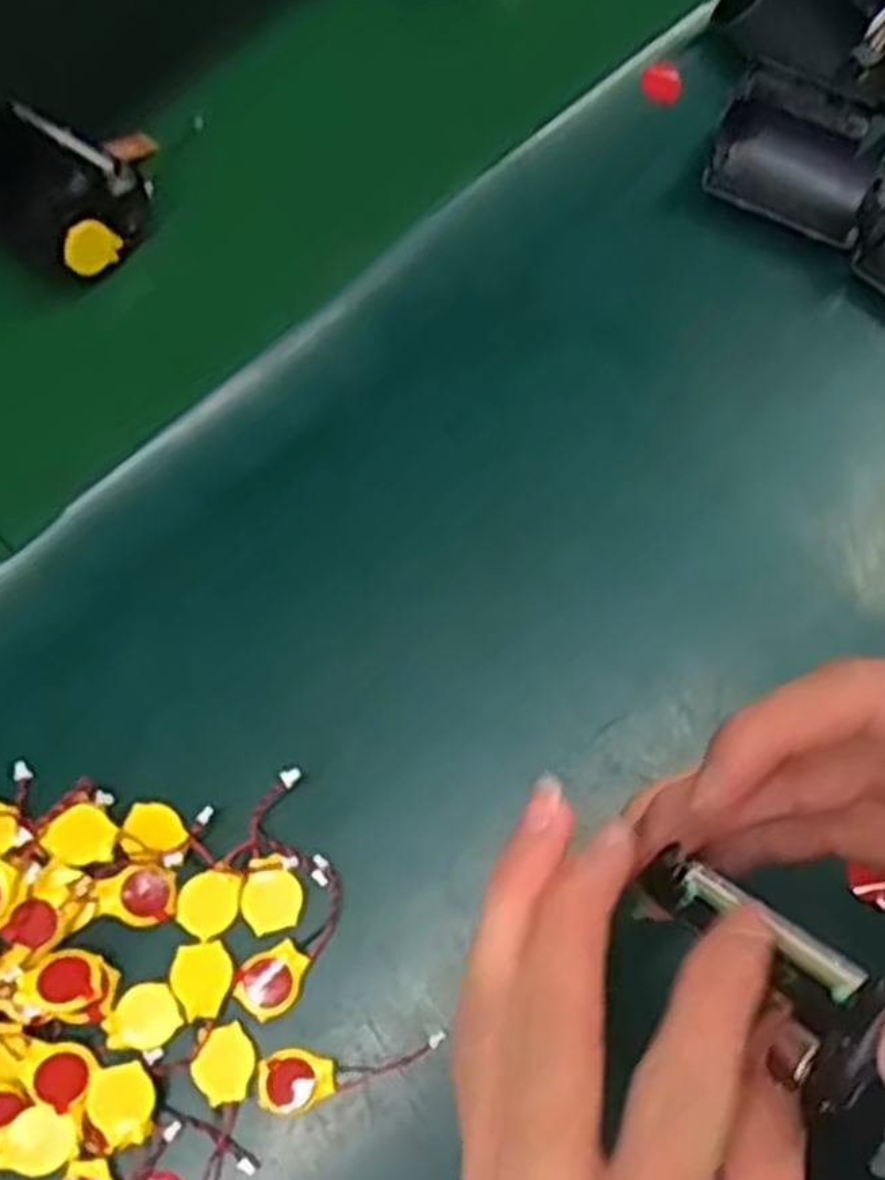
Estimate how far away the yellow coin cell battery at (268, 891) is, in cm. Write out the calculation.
Edges: (272, 855), (272, 935)
Physical size ≈ 2.7 cm
Size in the image = 935 − 855 = 80 px
Focal length ≈ 1080 px
Depth = focal length × physical size / size in the image = 1080 × 2.7 / 80 = 36.5 cm
